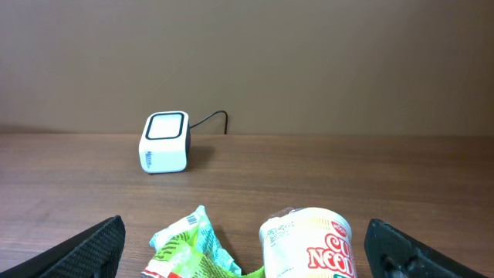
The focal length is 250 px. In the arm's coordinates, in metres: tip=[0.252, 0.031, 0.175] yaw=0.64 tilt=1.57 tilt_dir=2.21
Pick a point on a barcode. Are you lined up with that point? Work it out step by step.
Barcode: pixel (191, 218)
Going straight down, the gripper lands: below the picture
Error right in the picture ≈ -0.074 m
Error up in the picture ≈ 0.167 m
Picture right, in the arm's axes = (cos(yaw), sin(yaw)) = (cos(0.64), sin(0.64)) = (0.802, 0.597)
Picture up, in the arm's axes = (-sin(yaw), cos(yaw)) = (-0.597, 0.802)
Move = error right * picture right + error up * picture up = -0.074 * (0.802, 0.597) + 0.167 * (-0.597, 0.802) = (-0.159, 0.090) m
Target = tip + move = (0.252, 0.031) + (-0.159, 0.090) = (0.093, 0.121) m
Length of the move = sqrt((-0.159)^2 + 0.090^2) = 0.183 m
Lined up (within 0.02 m)? 0.183 >= 0.02, so no
